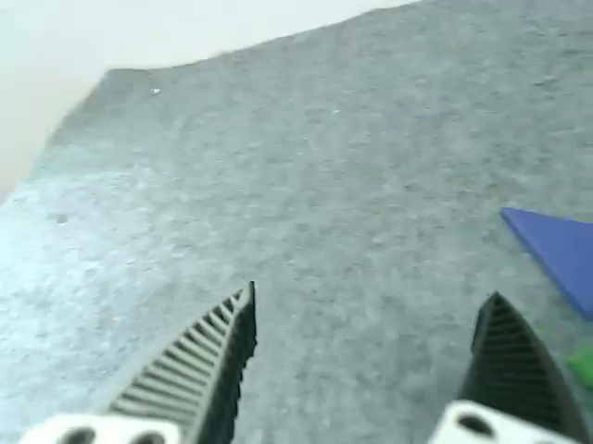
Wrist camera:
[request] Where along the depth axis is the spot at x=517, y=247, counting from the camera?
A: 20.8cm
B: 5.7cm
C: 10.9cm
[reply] A
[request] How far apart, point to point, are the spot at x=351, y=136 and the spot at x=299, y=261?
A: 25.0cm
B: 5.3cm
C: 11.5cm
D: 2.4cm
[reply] C
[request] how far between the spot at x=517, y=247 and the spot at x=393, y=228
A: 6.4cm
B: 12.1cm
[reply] A
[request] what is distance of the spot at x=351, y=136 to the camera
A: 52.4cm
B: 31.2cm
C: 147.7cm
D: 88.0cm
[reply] B
